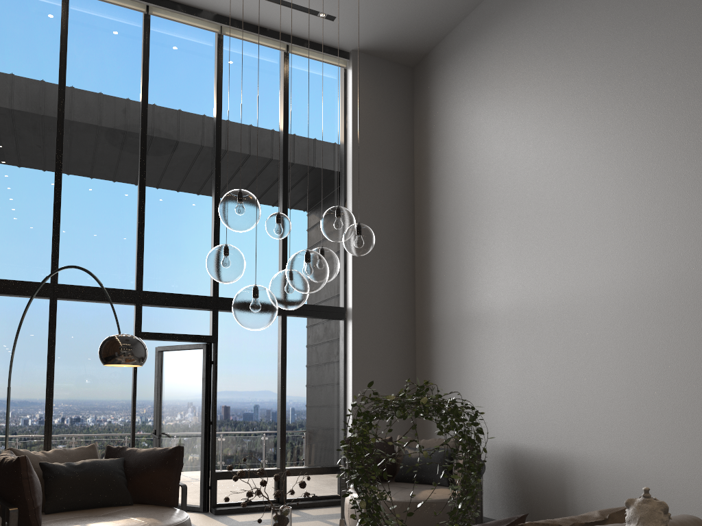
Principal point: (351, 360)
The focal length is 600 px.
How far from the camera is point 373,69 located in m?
8.10

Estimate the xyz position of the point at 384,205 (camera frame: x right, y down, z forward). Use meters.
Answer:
(0.45, -2.08, 8.02)

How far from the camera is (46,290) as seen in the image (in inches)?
248

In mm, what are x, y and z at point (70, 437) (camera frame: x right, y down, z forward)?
(-2989, 825, 6389)

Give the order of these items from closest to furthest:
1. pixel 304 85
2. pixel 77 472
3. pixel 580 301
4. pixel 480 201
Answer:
pixel 77 472 → pixel 580 301 → pixel 480 201 → pixel 304 85

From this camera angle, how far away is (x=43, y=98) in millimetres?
6514

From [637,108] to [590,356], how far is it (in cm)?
214

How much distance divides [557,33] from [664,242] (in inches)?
103

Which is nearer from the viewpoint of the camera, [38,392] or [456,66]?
[38,392]

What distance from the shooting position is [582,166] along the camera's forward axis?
558 cm

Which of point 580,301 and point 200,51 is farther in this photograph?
point 200,51

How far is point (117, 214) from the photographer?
22.2 feet

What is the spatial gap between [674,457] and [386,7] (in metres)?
5.91

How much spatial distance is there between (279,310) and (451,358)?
2197 mm

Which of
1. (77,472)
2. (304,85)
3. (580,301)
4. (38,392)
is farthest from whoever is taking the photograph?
(304,85)

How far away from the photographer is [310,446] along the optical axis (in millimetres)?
7589

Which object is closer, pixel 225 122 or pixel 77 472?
pixel 77 472

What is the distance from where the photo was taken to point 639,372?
4.96 meters

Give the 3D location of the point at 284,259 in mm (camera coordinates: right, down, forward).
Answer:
(-827, -1269, 7505)

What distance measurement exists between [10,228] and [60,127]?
123cm

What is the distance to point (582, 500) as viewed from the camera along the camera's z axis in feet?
17.9

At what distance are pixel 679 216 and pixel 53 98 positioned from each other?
635cm

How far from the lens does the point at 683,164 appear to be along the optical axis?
4.67m
